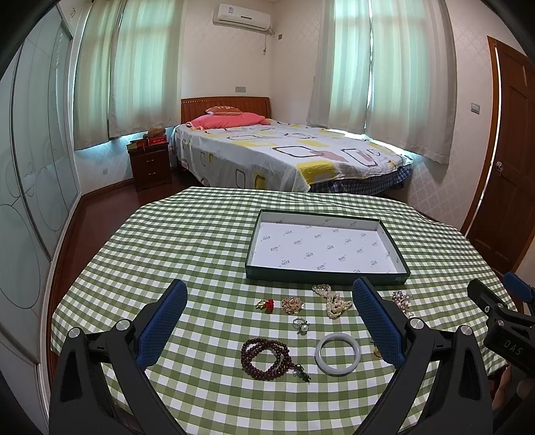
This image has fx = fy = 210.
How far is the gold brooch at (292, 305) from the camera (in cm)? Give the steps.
Real span ≈ 3.7 cm
Endpoints: (281, 306), (304, 305)
Apparent span = √((304 - 281)² + (306 - 305)²) = 23 px
Depth = focal length · real span / apparent span = 210 · 3.7 / 23 = 33.8 cm
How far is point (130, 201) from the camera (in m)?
1.714
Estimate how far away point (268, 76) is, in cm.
258.3
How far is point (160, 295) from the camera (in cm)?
31.8
